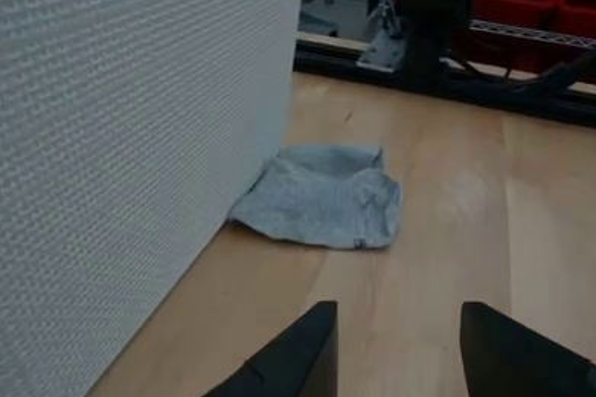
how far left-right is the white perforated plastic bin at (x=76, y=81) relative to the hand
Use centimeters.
11.0 cm left

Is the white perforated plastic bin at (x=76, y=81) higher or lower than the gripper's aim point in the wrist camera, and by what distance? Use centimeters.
4.9 cm up

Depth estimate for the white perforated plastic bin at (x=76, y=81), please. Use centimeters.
About 17.4 cm

